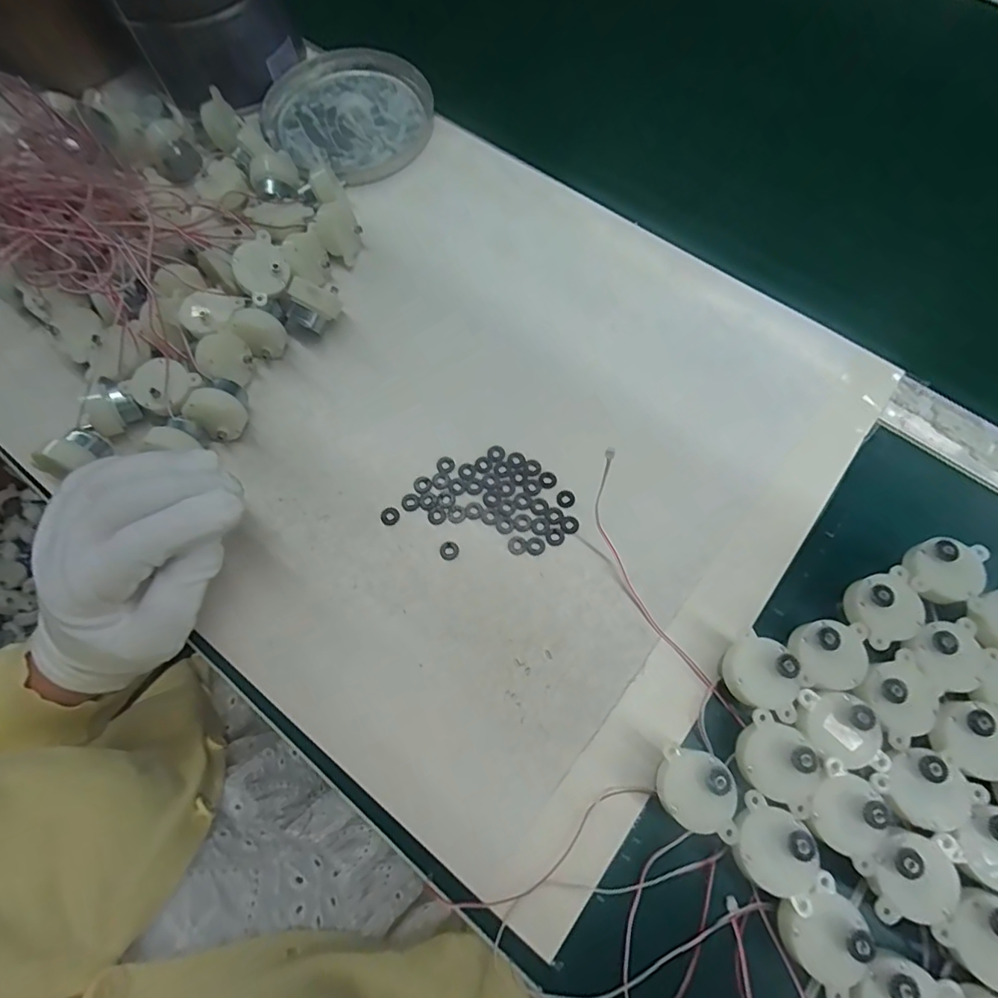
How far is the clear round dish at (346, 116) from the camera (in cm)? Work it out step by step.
Edge pixels: (259, 116), (433, 116)
Real span ≈ 13.6 cm
Span in pixels = 433 - 259 = 174 px
Focal length ≈ 520 px
Distance = focal length · real span / span in pixels = 520 · 13.6 / 174 = 40.6 cm
